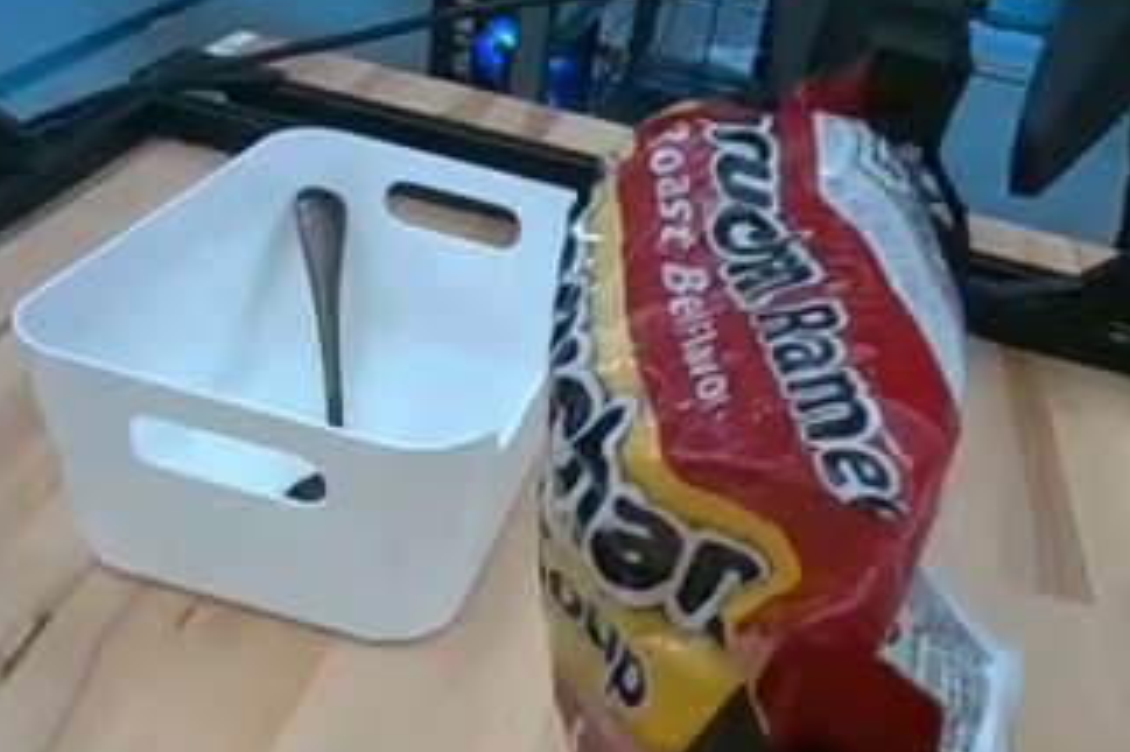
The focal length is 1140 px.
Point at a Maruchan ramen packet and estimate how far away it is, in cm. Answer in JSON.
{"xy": [753, 334], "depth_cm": 11.1}
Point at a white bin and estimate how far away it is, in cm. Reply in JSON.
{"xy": [166, 330], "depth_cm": 38.7}
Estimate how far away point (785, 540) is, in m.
0.100
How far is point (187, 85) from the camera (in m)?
0.618
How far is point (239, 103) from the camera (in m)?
0.635
